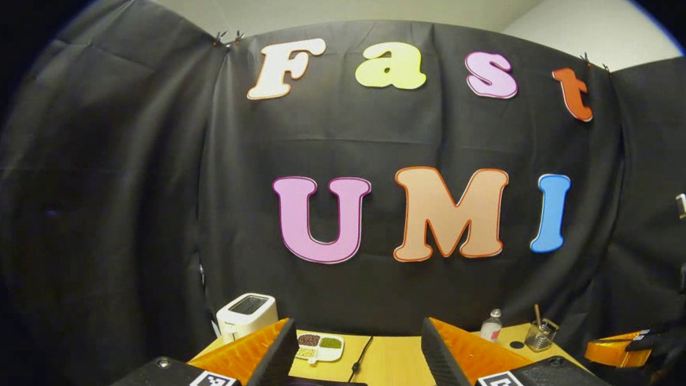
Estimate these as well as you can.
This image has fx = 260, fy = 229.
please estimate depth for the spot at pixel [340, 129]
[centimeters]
71.9
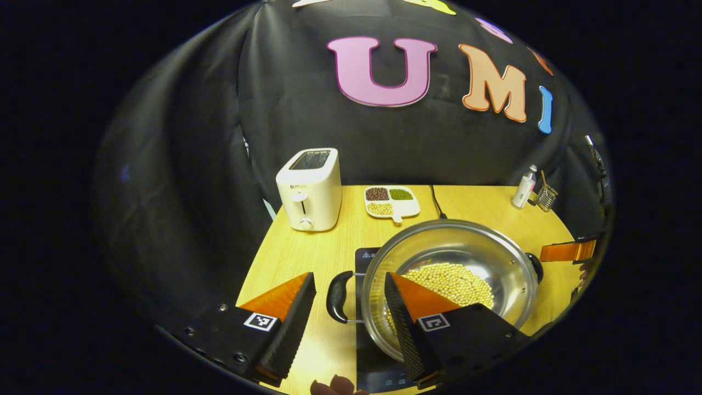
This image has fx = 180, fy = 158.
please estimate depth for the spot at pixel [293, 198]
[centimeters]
35.9
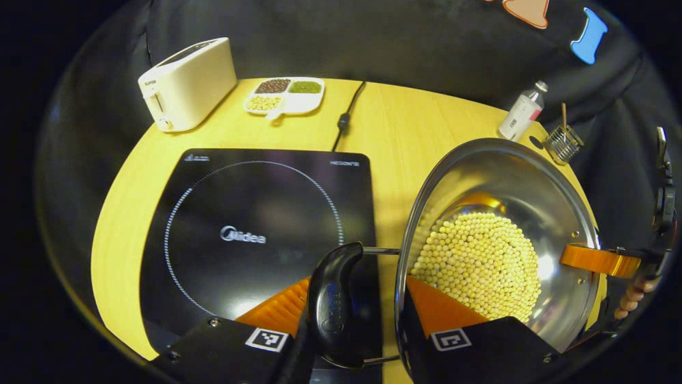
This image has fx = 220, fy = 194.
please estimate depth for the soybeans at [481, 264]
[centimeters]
16.1
